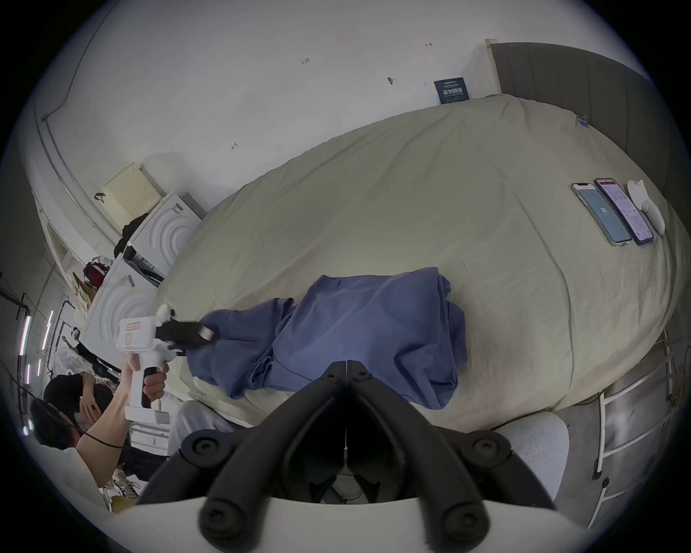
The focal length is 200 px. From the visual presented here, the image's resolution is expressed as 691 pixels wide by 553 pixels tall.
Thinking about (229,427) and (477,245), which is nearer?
(477,245)

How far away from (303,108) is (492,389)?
1.295m

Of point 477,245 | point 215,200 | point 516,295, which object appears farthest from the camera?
point 215,200

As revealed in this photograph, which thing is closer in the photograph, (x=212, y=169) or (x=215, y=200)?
(x=212, y=169)

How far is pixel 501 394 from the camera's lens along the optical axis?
13.3 cm

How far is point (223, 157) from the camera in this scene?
41.78 inches

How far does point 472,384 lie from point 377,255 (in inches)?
8.22

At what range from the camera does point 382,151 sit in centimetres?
50.2

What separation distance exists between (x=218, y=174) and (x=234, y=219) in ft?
2.600

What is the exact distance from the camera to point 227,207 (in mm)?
967

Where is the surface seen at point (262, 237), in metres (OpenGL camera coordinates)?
(-0.214, 0.102, -0.495)

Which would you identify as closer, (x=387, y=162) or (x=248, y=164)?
(x=387, y=162)

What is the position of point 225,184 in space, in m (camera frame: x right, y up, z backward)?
(-0.883, 0.673, -1.230)

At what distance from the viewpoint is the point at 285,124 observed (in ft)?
3.013

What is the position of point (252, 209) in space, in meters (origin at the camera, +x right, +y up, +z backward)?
(-0.345, 0.249, -0.684)

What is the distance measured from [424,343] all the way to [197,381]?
1.471 feet

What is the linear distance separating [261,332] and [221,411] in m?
0.222

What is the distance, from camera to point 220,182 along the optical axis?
1209 millimetres

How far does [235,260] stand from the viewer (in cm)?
49.8

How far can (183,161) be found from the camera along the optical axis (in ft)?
3.383

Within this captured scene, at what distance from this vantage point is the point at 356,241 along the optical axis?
0.331 meters

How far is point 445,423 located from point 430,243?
0.724 ft

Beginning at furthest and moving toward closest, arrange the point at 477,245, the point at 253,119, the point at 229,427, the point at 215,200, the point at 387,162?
the point at 215,200 → the point at 253,119 → the point at 387,162 → the point at 229,427 → the point at 477,245
